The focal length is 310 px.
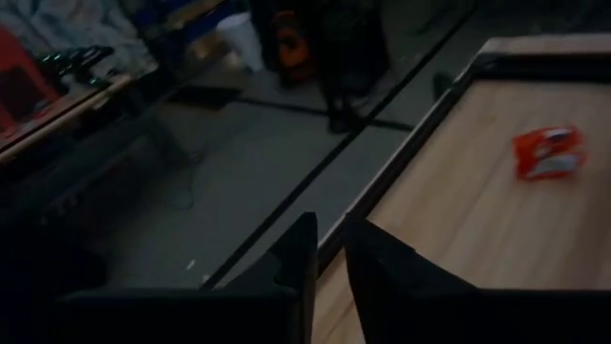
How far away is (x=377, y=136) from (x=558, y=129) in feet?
5.394

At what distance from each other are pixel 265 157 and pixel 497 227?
6.784 ft

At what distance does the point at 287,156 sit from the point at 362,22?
1.170 meters

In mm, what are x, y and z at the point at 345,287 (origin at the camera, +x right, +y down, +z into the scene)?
(52, 156, 431)

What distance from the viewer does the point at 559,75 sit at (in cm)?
57.4

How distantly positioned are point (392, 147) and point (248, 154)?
115.6cm

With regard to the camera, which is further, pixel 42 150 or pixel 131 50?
pixel 131 50

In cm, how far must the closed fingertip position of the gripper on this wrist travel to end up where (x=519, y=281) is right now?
35.7

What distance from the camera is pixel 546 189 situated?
42.6 centimetres

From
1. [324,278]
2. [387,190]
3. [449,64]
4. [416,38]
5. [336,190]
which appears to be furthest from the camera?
[416,38]

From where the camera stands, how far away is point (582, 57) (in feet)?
1.891

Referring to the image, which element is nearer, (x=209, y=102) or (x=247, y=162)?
(x=247, y=162)

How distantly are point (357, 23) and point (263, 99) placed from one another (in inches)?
49.73

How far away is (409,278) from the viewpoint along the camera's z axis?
6.2cm

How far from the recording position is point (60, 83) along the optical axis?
6.603 feet

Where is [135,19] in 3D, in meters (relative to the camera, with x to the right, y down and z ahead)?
(-2.122, -1.914, 3.763)

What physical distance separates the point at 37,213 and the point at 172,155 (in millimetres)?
1032

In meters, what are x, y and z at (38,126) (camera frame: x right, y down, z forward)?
(-1.553, -0.281, 1.766)

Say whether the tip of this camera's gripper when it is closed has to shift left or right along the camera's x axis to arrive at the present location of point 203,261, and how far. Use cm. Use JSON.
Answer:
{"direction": "left", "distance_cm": 61.9}

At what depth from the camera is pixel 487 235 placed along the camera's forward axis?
1.346ft

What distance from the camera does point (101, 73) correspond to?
211.5 centimetres

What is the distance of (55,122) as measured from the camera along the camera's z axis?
5.863 feet

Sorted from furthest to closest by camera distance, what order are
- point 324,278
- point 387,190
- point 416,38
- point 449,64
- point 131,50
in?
point 131,50 → point 416,38 → point 449,64 → point 387,190 → point 324,278

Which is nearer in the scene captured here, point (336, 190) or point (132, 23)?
point (336, 190)

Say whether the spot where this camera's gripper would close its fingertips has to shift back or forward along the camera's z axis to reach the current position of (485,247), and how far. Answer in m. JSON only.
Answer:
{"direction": "forward", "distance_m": 0.290}

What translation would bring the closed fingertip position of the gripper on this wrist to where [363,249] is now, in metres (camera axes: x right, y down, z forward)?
(0.005, 0.001, -0.024)

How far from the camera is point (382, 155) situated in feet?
6.343
